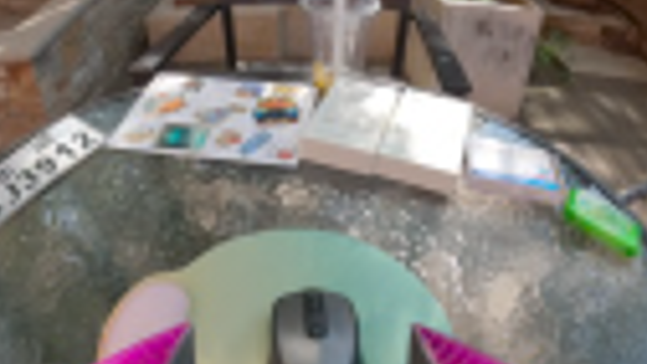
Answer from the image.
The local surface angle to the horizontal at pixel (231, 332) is 2 degrees.
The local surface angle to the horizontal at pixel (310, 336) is 14 degrees.
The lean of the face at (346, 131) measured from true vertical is 87 degrees.
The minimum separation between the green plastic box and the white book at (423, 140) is 4.3 inches.
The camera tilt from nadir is 47 degrees.
